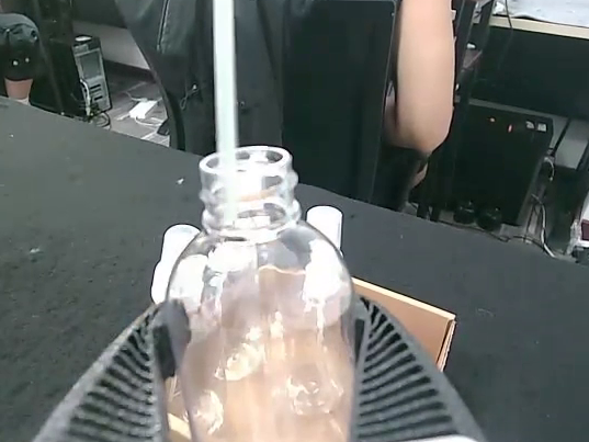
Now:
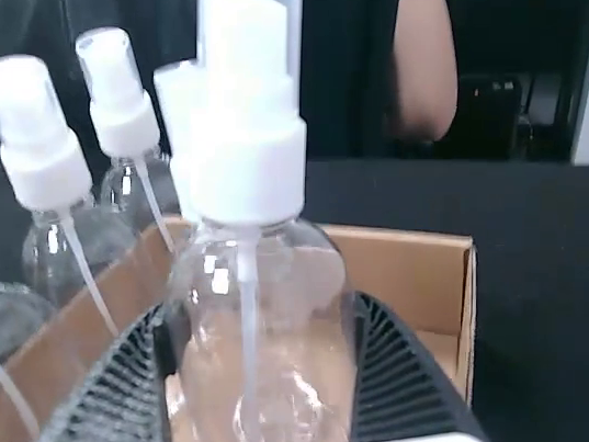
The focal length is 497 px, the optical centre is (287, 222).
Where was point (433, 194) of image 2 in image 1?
[446, 248]
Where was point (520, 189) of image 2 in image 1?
[509, 258]
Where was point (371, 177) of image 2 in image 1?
[403, 221]
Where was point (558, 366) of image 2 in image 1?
[497, 387]
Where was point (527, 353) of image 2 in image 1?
[480, 374]
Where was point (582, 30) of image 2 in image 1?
out of view
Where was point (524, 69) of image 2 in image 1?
[562, 113]
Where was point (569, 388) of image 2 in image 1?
[500, 401]
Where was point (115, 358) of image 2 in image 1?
on the gripper
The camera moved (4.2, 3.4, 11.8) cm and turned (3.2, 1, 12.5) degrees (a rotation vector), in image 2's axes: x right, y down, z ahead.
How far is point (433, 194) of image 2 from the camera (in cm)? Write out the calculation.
In image 1: (446, 248)
Lens distortion: small
Without the rotation = (446, 248) rotated by (-3.2, -1, -12.5) degrees = (442, 241)
Parallax in y = 241 - 194 = 47 px
Pixels from centre = 241 - 222 = 19 px
Depth = (focal length * move down - pixels from centre * move ahead) / parallax = (497 * 3.4 - 19 * 11.8) / 47 = (1689.8 - 224.2) / 47 = 1465.6 / 47 = 31.2 cm
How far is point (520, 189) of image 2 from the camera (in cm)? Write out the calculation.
In image 1: (509, 258)
Lens distortion: small
Without the rotation = (509, 258) rotated by (-3.2, -1, -12.5) degrees = (505, 238)
Parallax in y = 238 - 189 = 49 px
Pixels from centre = 238 - 222 = 16 px
Depth = (focal length * move down - pixels from centre * move ahead) / parallax = (497 * 3.4 - 16 * 11.8) / 49 = (1689.8 - 188.8) / 49 = 1501 / 49 = 30.6 cm
